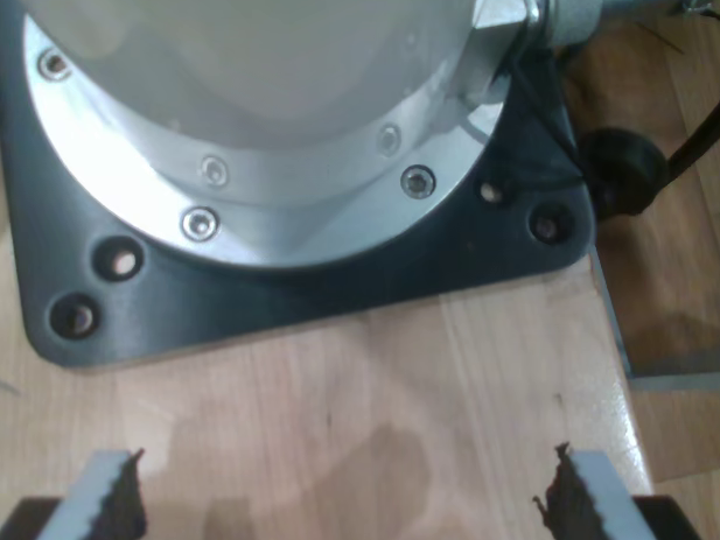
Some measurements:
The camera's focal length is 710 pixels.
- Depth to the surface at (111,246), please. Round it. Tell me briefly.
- The z-distance from the camera to the surface at (111,246) is 18 centimeters.
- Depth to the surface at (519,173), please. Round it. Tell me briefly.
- The z-distance from the camera to the surface at (519,173) is 19 centimeters.
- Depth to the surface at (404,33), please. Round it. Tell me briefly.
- The z-distance from the camera to the surface at (404,33) is 11 centimeters.
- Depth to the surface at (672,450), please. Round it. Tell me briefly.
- The z-distance from the camera to the surface at (672,450) is 89 centimeters.
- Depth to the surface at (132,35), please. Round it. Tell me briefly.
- The z-distance from the camera to the surface at (132,35) is 10 centimeters.
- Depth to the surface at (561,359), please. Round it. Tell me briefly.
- The z-distance from the camera to the surface at (561,359) is 18 centimeters.
